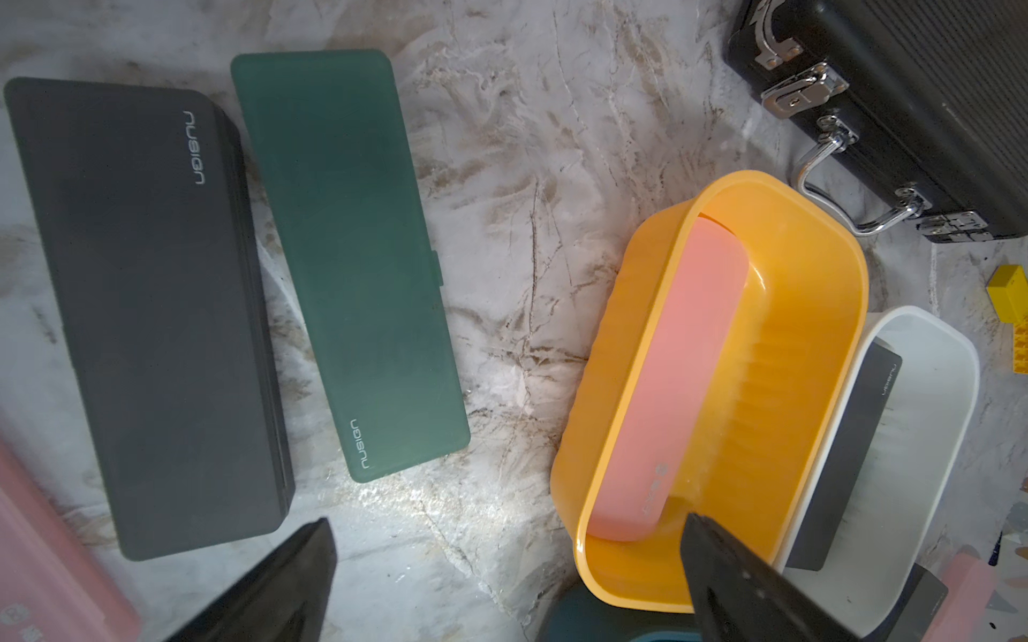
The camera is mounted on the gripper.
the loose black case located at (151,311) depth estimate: 0.156 meters
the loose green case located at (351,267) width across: 0.067 meters
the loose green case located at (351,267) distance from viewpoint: 0.179 meters
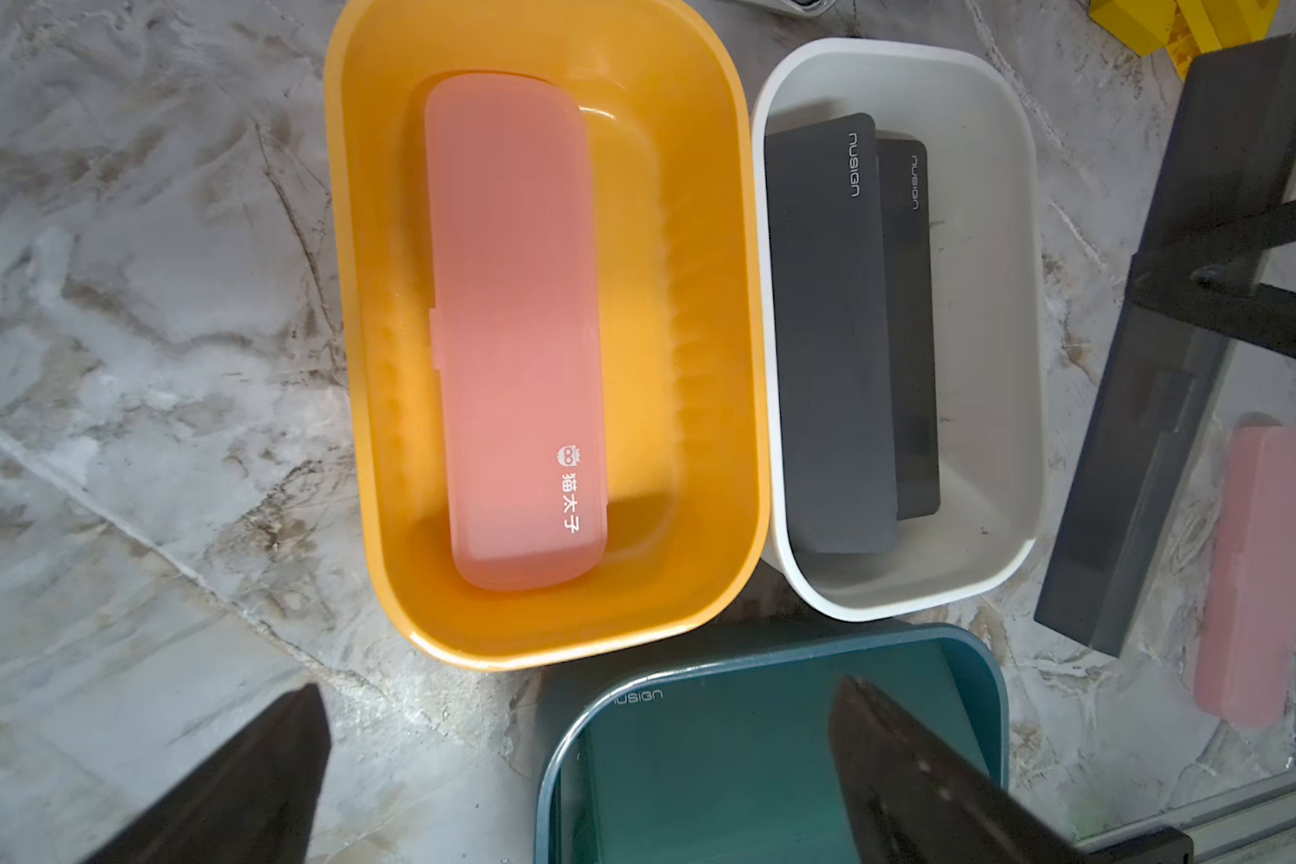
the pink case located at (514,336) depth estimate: 0.235 meters
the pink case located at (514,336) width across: 0.076 meters
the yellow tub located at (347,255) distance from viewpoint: 0.179 meters
